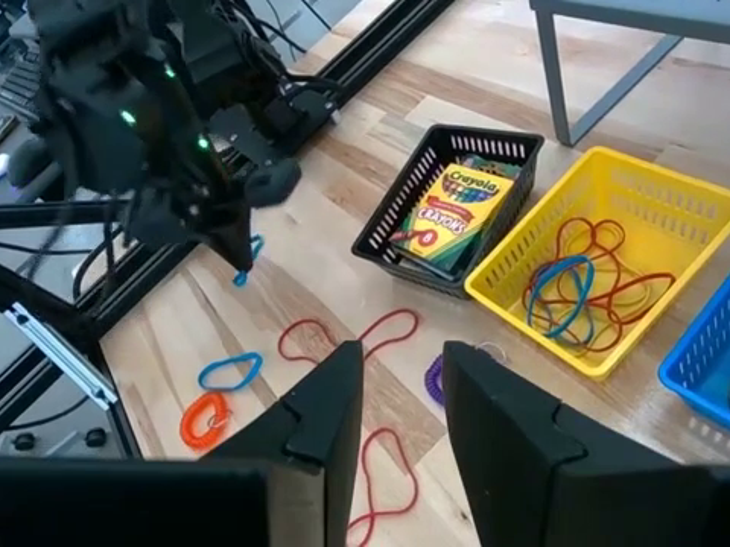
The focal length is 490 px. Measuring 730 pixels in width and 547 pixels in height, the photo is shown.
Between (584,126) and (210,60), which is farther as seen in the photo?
(210,60)

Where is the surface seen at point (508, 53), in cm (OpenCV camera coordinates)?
(16.5, -25.2, 56.9)

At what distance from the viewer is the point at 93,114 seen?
12.20 inches

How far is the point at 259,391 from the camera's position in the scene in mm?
464

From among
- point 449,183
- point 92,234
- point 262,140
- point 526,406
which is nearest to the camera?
point 526,406

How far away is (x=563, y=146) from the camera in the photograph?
0.47 m

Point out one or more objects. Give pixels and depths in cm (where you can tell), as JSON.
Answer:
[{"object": "black basket", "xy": [405, 187], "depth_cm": 46.0}, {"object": "band", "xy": [242, 277]}]

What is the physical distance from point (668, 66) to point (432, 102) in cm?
23.6

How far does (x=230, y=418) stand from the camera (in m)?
0.46

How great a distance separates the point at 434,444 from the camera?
368mm

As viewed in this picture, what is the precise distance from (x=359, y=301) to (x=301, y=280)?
0.262 feet

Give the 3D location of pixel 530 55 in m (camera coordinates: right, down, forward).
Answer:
(0.183, -0.243, 0.552)

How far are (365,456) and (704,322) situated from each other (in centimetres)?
24.7

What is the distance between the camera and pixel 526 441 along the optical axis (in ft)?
0.21

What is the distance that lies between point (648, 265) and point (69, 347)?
0.58m

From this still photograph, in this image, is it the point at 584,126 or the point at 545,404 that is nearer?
the point at 545,404

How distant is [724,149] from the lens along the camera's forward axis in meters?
0.40

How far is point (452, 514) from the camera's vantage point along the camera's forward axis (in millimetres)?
337
